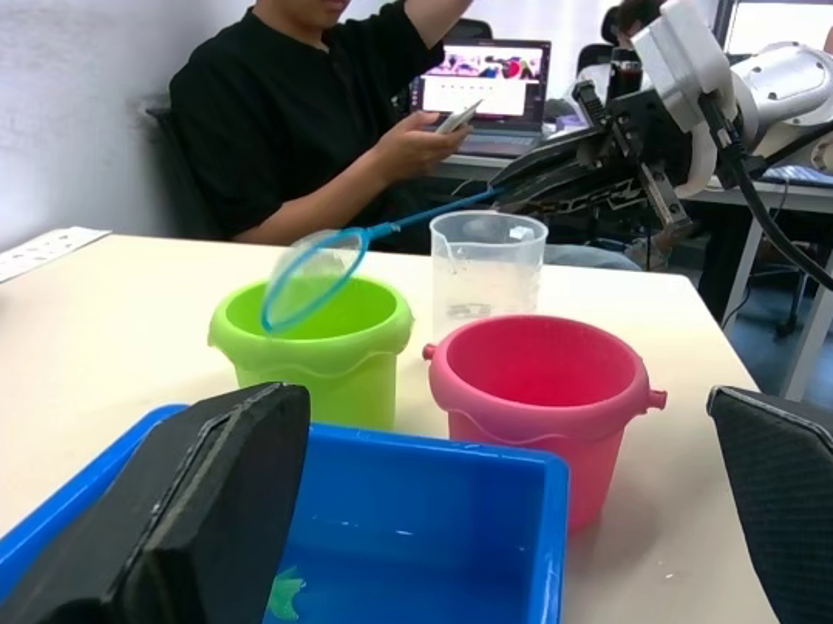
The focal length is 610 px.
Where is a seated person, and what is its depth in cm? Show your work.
Location: (348, 124)
Opposite edges: (172, 122), (435, 122)
Size in pixels = 435 − 172 = 263 px
Physical size ≈ 37.1 cm
Distance = focal length × physical size ÷ size in pixels = 610 × 37.1 ÷ 263 = 86.0 cm
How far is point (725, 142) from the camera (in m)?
0.279
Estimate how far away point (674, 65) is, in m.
0.256
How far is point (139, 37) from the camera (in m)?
0.826
